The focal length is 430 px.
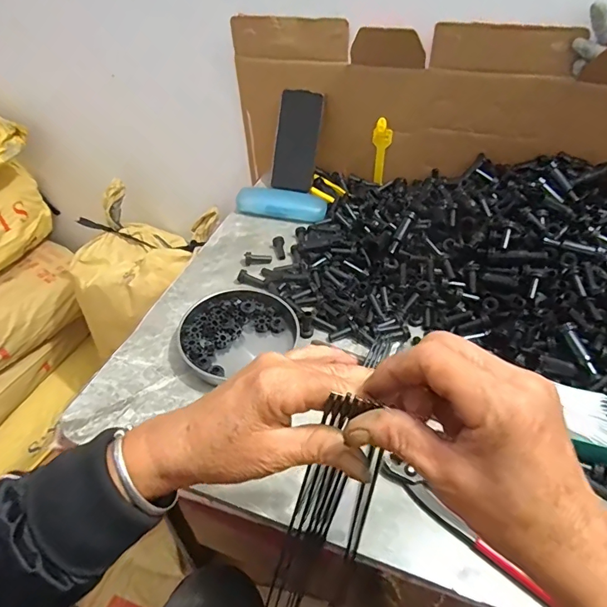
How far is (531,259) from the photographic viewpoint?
1.774 ft

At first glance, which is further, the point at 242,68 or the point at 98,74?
the point at 98,74

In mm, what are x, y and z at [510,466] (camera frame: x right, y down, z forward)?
(86, 68, 179)

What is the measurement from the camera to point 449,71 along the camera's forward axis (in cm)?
65.7

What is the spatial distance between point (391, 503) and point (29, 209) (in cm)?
116.1

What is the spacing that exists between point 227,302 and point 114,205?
59.6 centimetres

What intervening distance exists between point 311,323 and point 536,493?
392mm

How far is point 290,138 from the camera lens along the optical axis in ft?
2.59

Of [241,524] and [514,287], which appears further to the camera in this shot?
[241,524]

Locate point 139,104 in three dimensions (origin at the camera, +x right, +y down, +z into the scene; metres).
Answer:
(-0.493, -0.597, 1.293)

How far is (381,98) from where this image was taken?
2.400 ft

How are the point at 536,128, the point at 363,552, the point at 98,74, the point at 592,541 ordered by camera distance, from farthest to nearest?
the point at 98,74 → the point at 536,128 → the point at 363,552 → the point at 592,541

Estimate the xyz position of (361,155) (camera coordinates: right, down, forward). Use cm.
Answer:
(10.9, -28.0, 81.1)

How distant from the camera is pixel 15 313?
3.535 ft

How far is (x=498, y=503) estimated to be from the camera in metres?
0.18

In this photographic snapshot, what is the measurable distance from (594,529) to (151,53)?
1.43 m

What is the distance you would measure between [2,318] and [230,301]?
2.651ft

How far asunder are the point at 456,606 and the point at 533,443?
3.568ft

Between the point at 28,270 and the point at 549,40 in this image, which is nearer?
the point at 549,40

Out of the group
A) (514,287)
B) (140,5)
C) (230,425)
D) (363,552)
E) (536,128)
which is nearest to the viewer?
(230,425)

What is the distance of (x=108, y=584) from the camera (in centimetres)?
105.0

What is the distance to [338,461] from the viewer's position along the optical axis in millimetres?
239

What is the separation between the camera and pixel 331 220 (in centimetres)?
72.1
